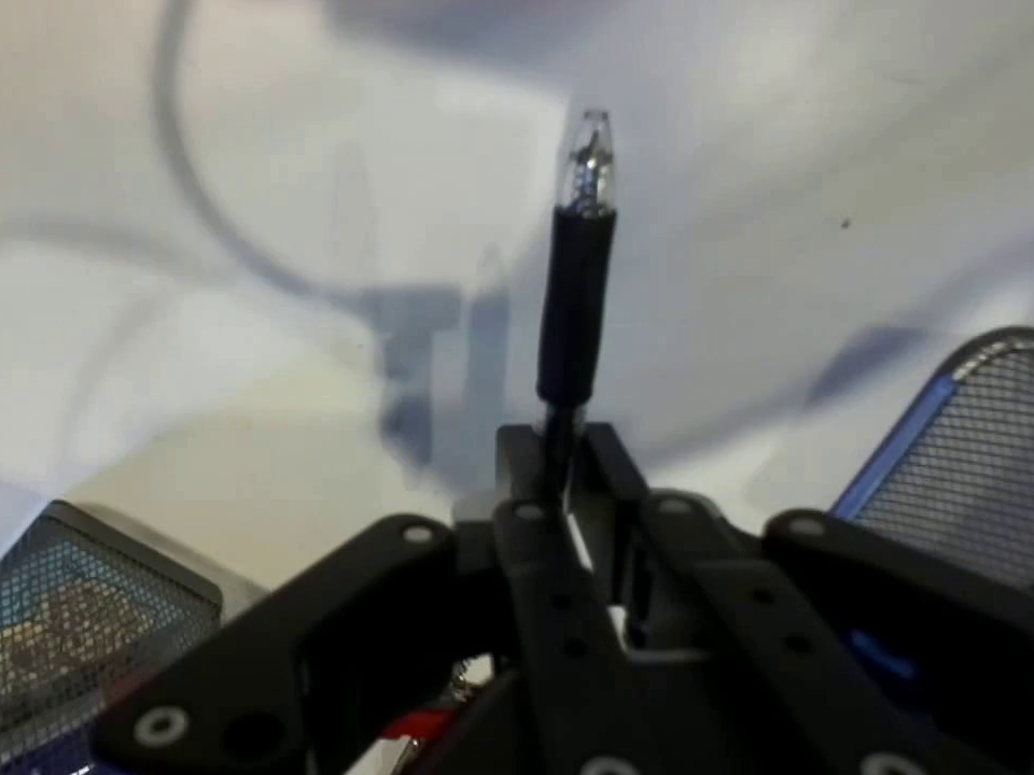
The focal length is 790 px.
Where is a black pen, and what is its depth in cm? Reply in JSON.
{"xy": [583, 216], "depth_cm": 14.1}
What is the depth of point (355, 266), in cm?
21.4
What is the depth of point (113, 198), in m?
0.204
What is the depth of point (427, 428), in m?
0.244
